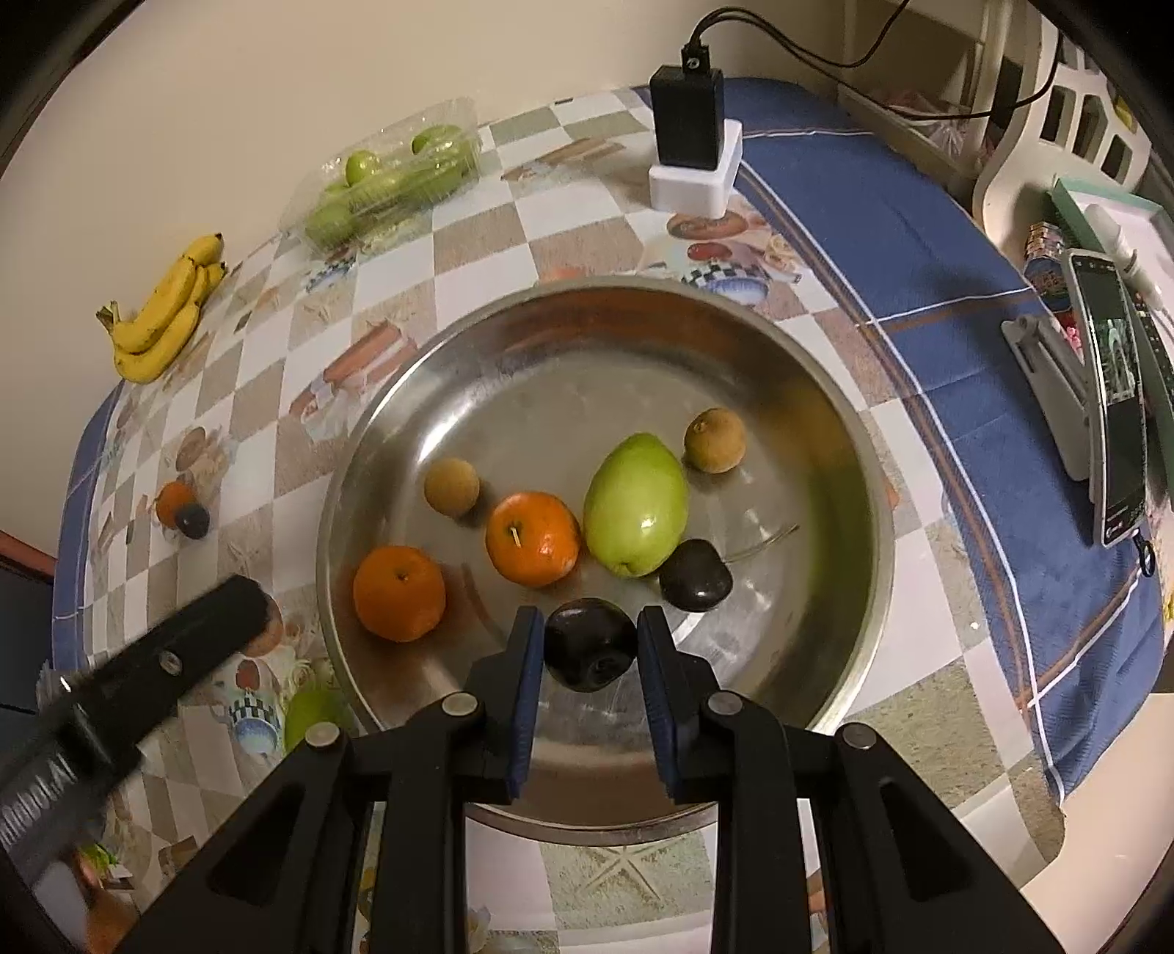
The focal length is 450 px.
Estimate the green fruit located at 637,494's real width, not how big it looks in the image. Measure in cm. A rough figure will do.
about 4 cm
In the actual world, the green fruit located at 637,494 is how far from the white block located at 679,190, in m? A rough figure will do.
about 0.21 m
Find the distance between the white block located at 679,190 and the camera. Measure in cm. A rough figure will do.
about 23 cm
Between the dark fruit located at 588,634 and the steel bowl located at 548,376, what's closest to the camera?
the dark fruit
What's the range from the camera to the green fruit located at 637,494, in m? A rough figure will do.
about 0.15 m
